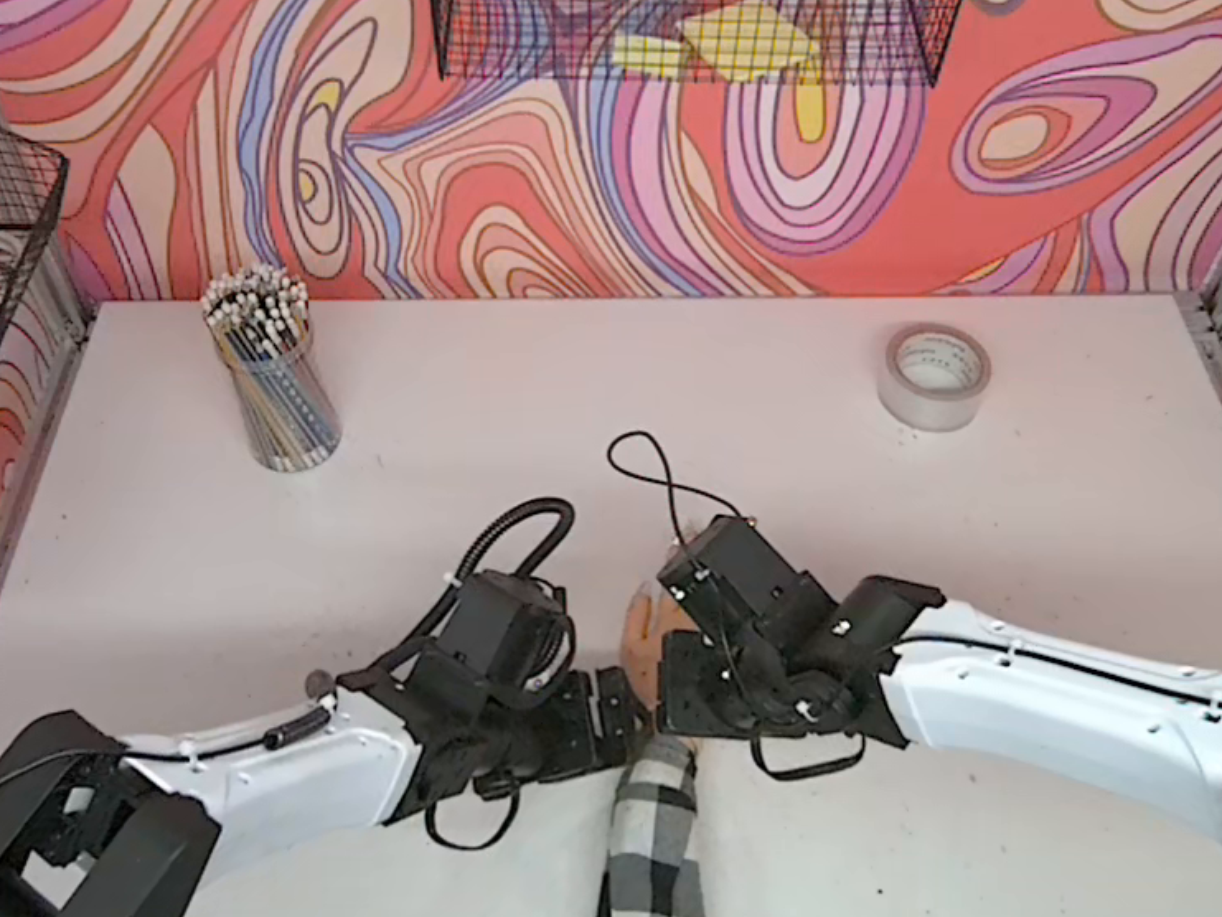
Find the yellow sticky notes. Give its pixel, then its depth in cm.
(751, 42), 93.1 cm
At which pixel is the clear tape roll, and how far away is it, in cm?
(934, 376), 116.2 cm
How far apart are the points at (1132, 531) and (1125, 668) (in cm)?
57.5
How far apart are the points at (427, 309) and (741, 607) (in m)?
0.668
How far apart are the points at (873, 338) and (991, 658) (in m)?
0.649
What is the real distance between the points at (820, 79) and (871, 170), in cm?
11.9
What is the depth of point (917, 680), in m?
0.592
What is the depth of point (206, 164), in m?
1.141
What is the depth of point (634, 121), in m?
1.113
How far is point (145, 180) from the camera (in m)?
1.141
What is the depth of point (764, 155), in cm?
114.5
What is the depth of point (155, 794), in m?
0.491
